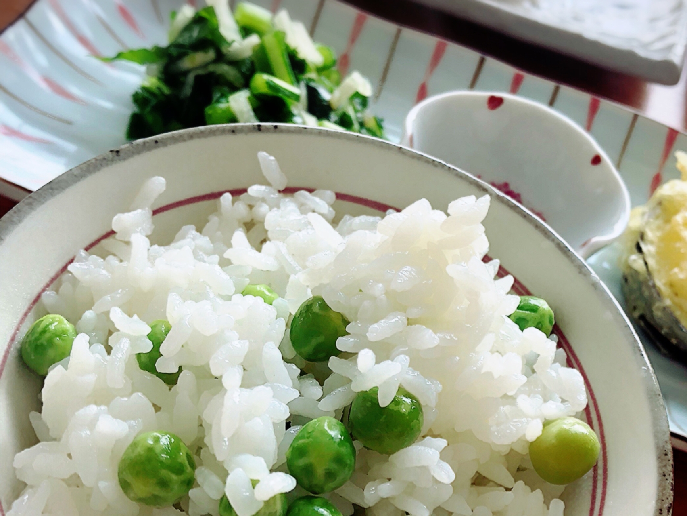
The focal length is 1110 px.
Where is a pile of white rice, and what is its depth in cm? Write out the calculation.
Location: (276, 394)
Edges: (34, 423), (582, 407)
Apparent size = sqrt((582 - 34)^2 + (423 - 407)^2) = 548 px
Physical size: about 8.3 cm
Depth = focal length * physical size / apparent size = 1110 * 8.3 / 548 = 16.8 cm
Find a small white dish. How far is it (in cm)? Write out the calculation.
Location: (527, 160)
Edges: (422, 100), (627, 217)
Apparent size = sqrt((627 - 422)^2 + (217 - 100)^2) = 236 px
Physical size: about 5.3 cm
Depth = focal length * physical size / apparent size = 1110 * 5.3 / 236 = 24.9 cm
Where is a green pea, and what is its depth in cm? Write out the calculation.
Location: (156, 469)
Edges: (120, 484), (191, 454)
Apparent size = sqrt((191 - 120)^2 + (484 - 454)^2) = 77 px
Physical size: about 1.1 cm
Depth = focal length * physical size / apparent size = 1110 * 1.1 / 77 = 15.9 cm
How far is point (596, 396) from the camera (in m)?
0.177
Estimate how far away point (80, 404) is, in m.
0.162
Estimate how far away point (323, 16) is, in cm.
28.6
